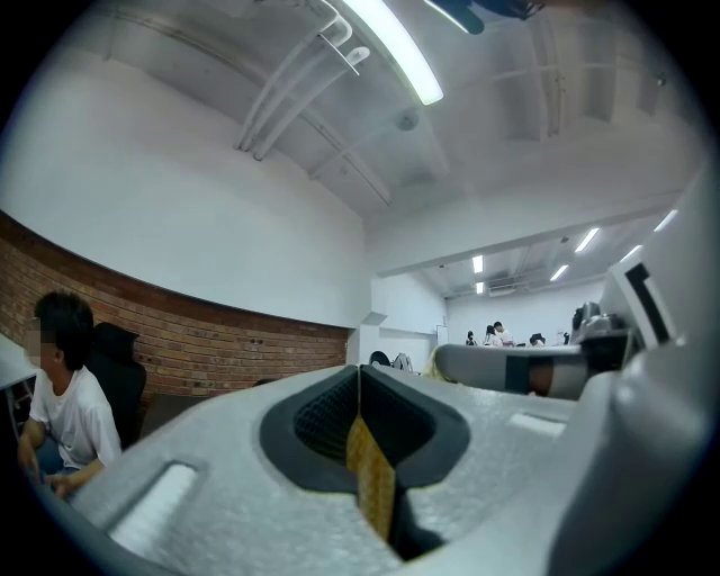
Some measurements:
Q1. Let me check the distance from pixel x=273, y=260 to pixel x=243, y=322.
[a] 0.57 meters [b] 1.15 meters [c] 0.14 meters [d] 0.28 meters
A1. [a]

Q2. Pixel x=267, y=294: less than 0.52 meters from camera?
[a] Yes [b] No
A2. [b]

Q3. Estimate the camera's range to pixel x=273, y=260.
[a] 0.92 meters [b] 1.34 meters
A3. [b]

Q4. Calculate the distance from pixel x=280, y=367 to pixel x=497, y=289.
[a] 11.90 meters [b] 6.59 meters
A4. [b]

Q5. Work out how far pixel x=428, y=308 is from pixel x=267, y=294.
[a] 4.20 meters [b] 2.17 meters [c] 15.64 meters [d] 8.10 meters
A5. [a]

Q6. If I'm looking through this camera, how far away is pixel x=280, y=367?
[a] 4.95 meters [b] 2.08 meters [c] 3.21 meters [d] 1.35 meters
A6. [d]

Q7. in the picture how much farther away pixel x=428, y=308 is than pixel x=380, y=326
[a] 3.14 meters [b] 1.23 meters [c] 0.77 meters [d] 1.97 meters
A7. [d]

